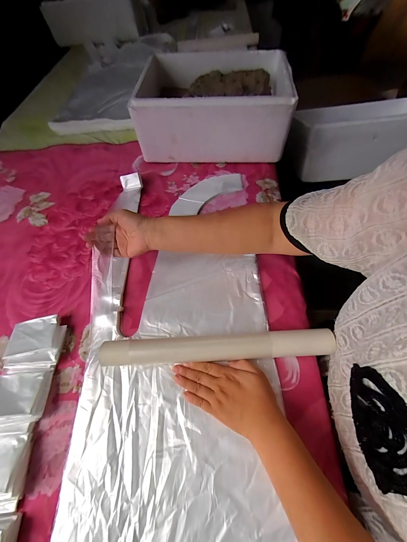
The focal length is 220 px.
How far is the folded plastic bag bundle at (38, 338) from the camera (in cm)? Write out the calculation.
Edges: (8, 341), (64, 341)
Actual size ≈ 10.0 cm
Size in the image = 64 − 8 = 56 px
Distance = focal length × actual size / size in the image = 220 × 10.0 / 56 = 39.3 cm
